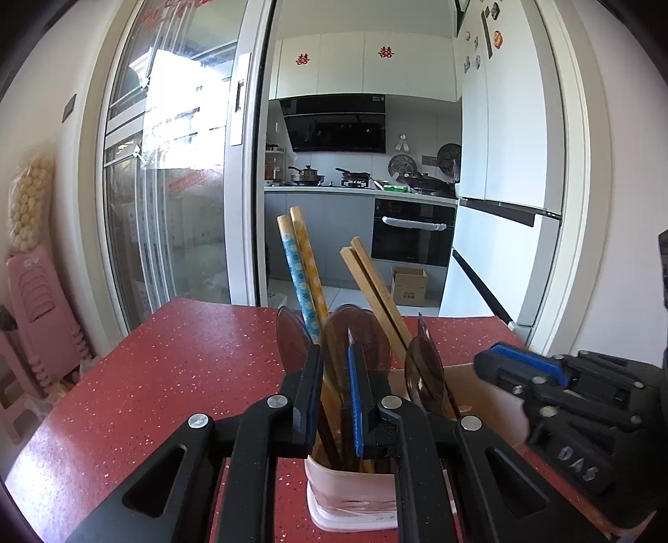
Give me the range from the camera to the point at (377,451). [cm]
6.6 centimeters
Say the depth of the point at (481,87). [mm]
693 millimeters
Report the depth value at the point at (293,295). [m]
1.911 meters
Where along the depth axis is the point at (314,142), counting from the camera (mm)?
2121 millimeters
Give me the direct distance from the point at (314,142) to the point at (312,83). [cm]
59.8 centimeters
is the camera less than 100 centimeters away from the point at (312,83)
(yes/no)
no
